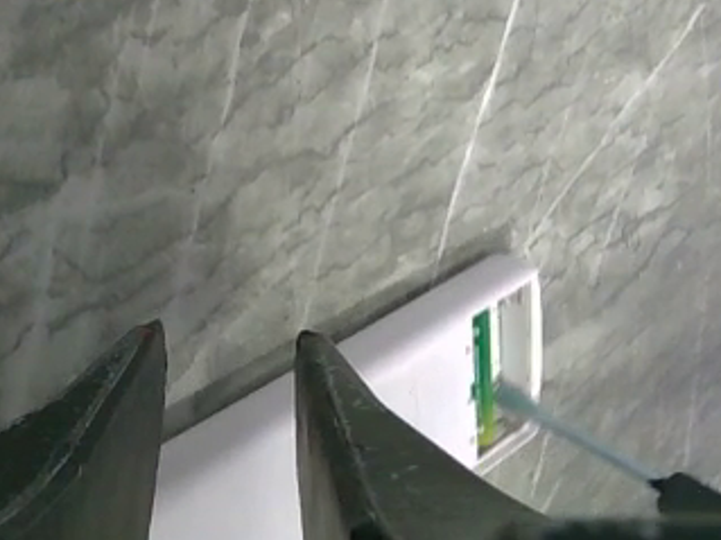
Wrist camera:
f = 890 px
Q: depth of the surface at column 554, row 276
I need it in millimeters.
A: Roughly 261 mm from the viewpoint.
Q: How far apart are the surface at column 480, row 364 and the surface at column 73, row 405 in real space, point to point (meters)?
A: Estimated: 0.137 m.
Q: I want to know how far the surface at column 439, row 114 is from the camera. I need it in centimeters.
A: Roughly 20.7 cm.
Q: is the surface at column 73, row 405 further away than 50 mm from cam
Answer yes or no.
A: yes
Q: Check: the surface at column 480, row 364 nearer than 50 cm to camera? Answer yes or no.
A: yes
